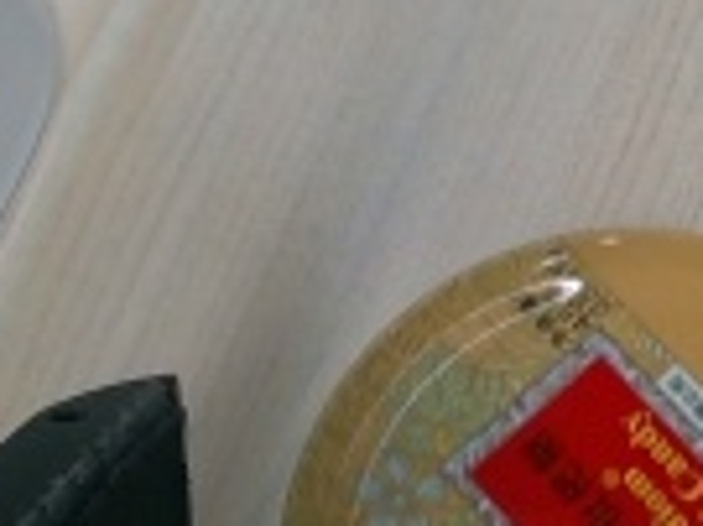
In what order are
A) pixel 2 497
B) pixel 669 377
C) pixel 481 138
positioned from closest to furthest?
1. pixel 2 497
2. pixel 669 377
3. pixel 481 138

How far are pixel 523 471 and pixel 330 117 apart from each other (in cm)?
6.1

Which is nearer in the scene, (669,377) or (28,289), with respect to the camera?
(669,377)

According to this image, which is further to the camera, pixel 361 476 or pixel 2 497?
pixel 361 476

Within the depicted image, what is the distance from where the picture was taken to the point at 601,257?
0.114 meters

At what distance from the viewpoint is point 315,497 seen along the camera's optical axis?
4.43 inches

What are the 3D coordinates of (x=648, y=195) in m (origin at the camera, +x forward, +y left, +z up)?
(0.140, -0.037, 0.009)

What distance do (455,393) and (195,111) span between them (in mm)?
62

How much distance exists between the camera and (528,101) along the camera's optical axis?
0.147 meters

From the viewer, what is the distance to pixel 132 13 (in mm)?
162

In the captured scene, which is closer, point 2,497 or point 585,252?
point 2,497

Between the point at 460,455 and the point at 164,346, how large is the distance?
0.164ft

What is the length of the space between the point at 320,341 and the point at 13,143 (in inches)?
1.97

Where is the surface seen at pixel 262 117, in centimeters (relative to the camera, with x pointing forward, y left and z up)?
(15.3, 1.1, 1.9)

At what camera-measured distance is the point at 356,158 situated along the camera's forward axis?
5.86 inches

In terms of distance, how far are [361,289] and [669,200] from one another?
0.040 meters

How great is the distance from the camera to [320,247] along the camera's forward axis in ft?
0.479

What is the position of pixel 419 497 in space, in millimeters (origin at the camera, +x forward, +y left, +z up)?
(110, -7, -23)

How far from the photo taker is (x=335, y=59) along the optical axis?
0.154 metres

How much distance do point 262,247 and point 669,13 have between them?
0.061 m

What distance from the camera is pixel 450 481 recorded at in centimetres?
11.0

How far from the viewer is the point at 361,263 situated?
14.4cm

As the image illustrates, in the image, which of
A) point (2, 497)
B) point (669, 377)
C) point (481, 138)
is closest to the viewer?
point (2, 497)
